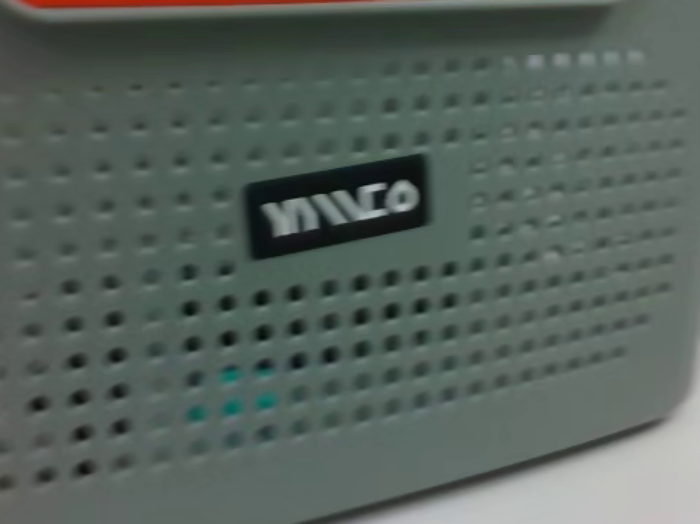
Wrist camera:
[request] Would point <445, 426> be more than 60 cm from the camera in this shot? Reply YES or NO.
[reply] NO.
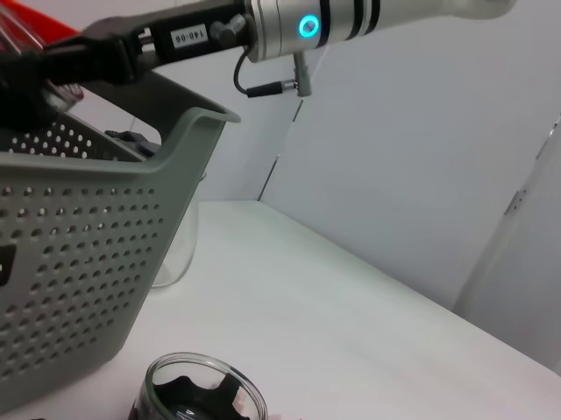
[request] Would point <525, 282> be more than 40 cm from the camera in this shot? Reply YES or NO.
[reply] YES.
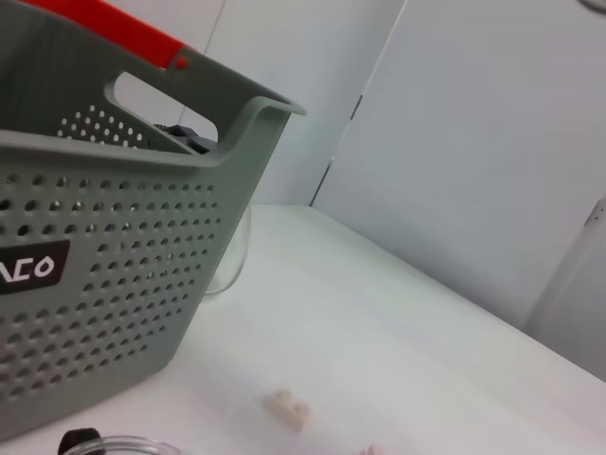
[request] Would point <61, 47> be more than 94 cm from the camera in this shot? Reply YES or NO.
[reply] NO.
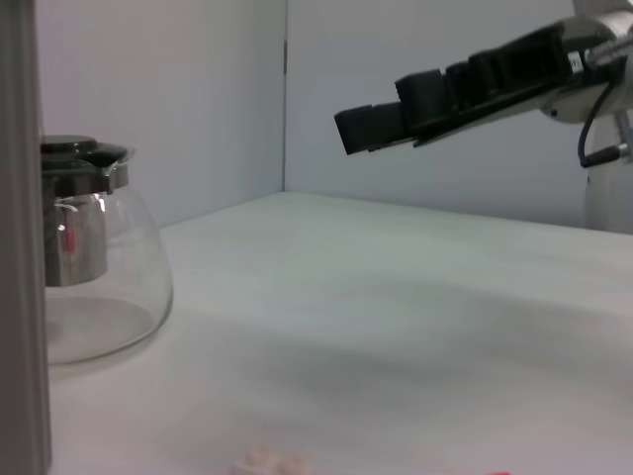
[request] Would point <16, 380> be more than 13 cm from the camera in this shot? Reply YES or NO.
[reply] YES.
